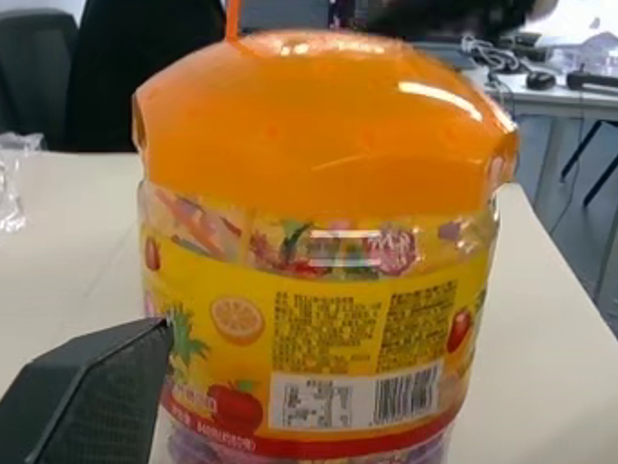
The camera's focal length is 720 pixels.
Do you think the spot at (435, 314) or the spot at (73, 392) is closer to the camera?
spot at (73, 392)

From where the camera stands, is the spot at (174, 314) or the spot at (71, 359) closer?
spot at (71, 359)

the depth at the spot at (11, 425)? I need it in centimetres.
6.6

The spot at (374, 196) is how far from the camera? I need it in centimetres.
19.2

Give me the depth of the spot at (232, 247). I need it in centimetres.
19.7

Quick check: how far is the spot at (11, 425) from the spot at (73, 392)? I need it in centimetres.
0.6

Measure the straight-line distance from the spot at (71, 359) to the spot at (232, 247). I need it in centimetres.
12.1

